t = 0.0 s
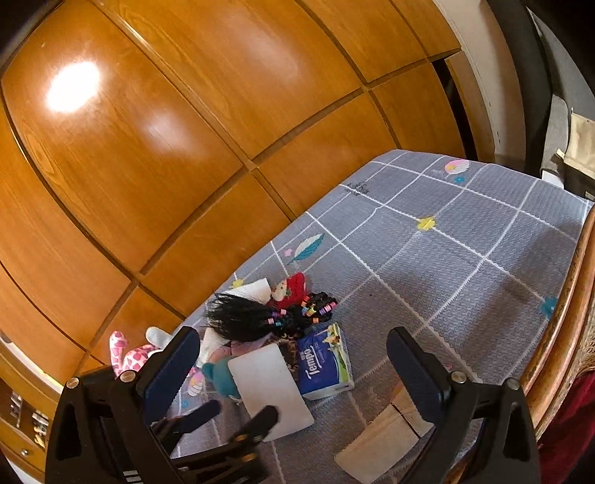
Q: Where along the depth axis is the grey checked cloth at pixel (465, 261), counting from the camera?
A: 21 cm.
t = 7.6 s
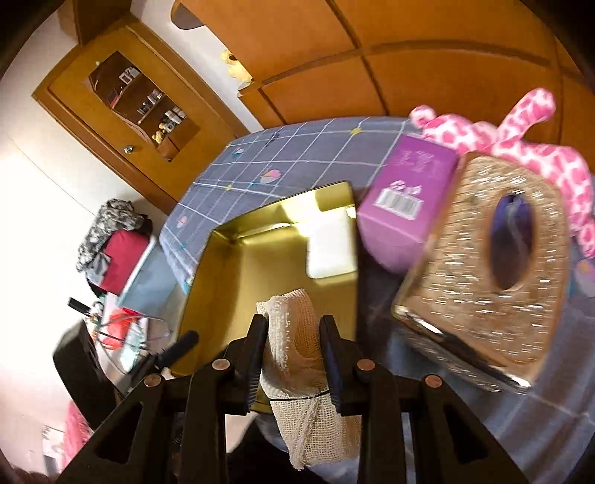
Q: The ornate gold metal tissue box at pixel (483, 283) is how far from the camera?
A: 10 cm.
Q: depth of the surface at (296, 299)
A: 12 cm.
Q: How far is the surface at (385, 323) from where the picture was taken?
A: 21 cm.
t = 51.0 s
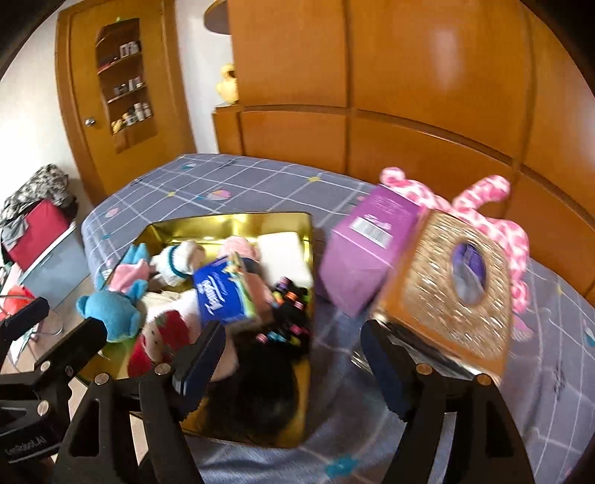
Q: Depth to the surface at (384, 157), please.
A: 45 cm.
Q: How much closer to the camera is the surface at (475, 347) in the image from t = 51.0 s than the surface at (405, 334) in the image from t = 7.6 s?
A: 6 cm.
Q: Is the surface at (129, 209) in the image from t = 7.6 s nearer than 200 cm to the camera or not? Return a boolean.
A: True
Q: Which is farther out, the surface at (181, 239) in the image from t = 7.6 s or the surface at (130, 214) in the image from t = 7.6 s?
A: The surface at (130, 214) in the image from t = 7.6 s.
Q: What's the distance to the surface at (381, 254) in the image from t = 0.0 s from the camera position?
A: 30 cm.
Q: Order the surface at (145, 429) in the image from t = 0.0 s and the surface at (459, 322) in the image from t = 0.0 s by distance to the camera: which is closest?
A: The surface at (145, 429) in the image from t = 0.0 s.
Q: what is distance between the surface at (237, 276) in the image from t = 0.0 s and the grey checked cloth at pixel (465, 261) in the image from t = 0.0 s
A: 43 cm.
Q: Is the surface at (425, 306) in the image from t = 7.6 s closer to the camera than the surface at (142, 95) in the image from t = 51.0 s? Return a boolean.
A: True
